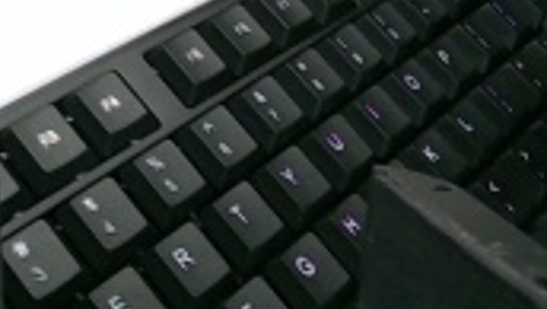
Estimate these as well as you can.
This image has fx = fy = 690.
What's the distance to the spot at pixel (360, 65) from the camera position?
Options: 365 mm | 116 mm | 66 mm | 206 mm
206 mm
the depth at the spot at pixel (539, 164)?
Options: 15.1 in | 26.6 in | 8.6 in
8.6 in
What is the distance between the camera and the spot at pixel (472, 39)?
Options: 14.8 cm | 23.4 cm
23.4 cm
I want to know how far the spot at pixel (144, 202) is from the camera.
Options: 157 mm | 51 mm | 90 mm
157 mm
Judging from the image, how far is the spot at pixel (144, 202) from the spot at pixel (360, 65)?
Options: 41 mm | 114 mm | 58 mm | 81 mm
81 mm
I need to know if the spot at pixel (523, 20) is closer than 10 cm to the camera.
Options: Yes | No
No
